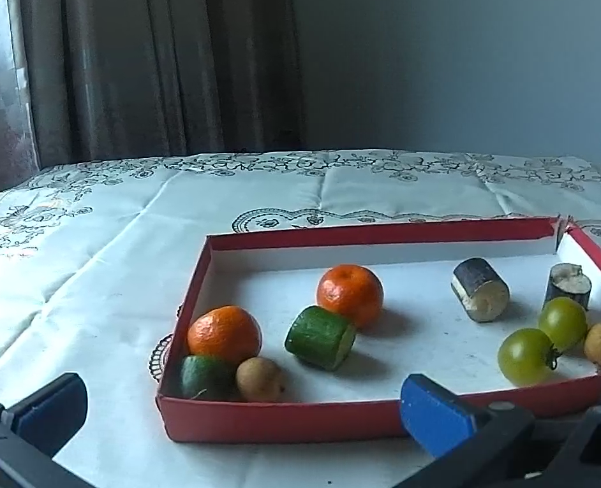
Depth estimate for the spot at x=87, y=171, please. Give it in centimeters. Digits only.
67.6

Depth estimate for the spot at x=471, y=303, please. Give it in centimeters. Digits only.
30.6

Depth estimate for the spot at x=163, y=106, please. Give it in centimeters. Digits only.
94.5

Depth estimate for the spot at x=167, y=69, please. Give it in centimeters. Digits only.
93.1

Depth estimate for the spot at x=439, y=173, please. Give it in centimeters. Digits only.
59.3

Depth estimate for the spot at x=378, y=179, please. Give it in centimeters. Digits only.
57.6

